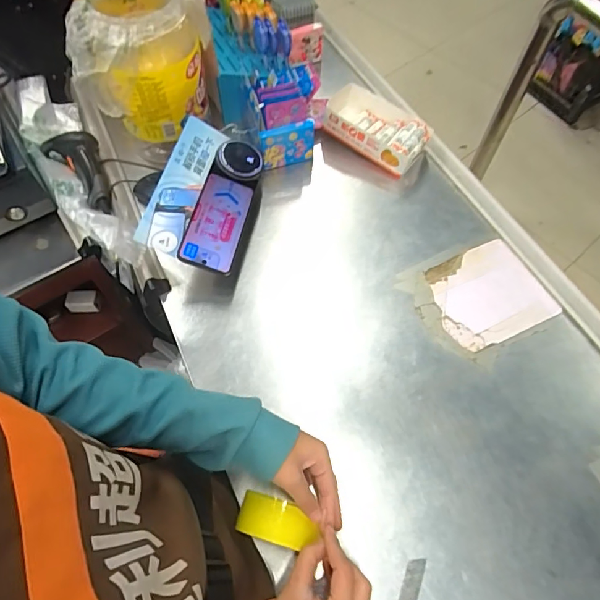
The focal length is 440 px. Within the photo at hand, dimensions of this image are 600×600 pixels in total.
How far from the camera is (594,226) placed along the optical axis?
168.0cm

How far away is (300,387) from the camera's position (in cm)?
55.6

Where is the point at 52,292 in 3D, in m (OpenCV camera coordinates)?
(-0.388, -0.012, 0.677)

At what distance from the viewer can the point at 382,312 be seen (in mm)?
611

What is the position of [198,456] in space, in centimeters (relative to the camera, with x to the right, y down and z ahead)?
(-10.1, 15.5, 43.3)

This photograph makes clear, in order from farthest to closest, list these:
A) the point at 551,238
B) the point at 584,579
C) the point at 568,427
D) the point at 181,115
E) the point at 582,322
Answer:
the point at 551,238
the point at 181,115
the point at 582,322
the point at 568,427
the point at 584,579

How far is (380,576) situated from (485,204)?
53.9 centimetres

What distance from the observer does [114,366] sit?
0.393 m

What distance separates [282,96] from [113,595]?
63.0 cm

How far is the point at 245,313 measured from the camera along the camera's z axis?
607 millimetres

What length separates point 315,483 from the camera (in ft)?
1.395

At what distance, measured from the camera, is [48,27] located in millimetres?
935

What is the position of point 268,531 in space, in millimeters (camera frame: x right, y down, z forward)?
(-30, 216, 410)

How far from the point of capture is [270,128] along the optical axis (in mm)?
680

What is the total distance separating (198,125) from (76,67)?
173 mm

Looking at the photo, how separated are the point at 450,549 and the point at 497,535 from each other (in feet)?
0.177

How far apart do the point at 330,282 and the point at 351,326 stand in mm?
75

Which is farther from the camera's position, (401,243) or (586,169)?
(586,169)

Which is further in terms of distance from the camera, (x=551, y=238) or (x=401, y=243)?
(x=551, y=238)

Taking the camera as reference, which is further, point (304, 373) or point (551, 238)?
point (551, 238)

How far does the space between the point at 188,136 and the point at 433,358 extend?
1.558 ft

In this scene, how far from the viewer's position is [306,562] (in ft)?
1.286

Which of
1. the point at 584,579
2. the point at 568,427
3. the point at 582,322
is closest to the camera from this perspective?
the point at 584,579
